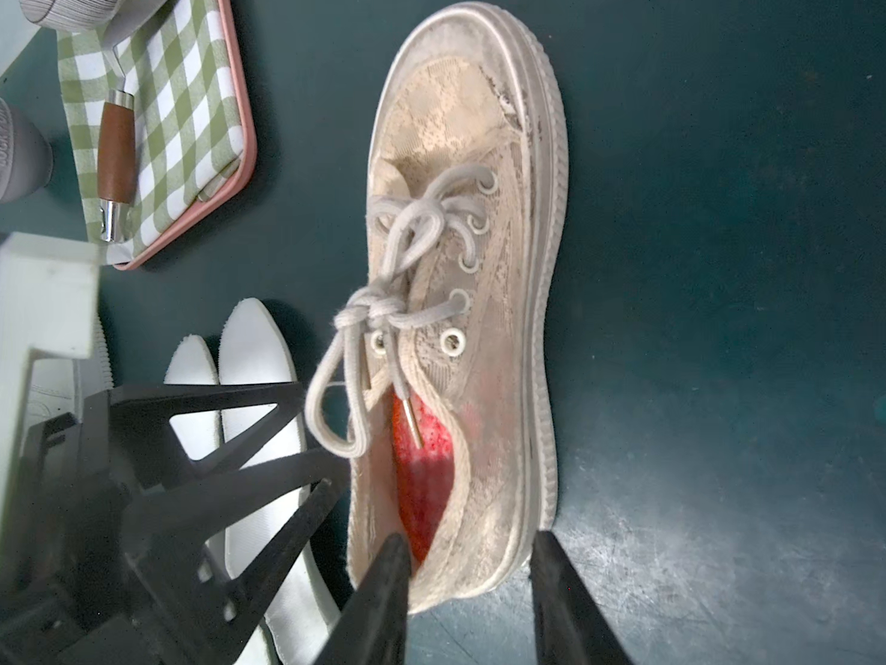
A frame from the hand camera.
<question>Give me the side offset to the pink tray seen at <199, 209>, measured from the fingertips. No need to be exact.</question>
<answer>209 millimetres to the left</answer>
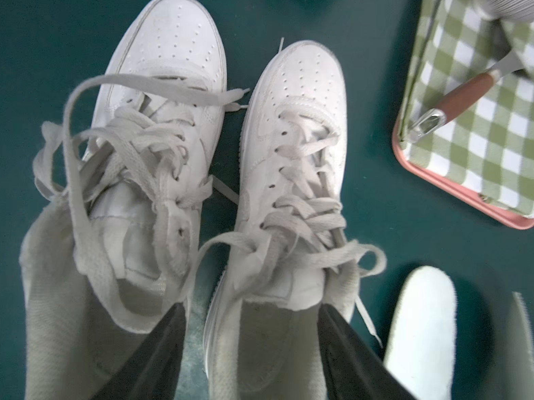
<question>Give me the side offset to the pink tray seen at <512, 219>, measured from the fingertips. No need to be exact.</question>
<answer>300 millimetres to the right</answer>
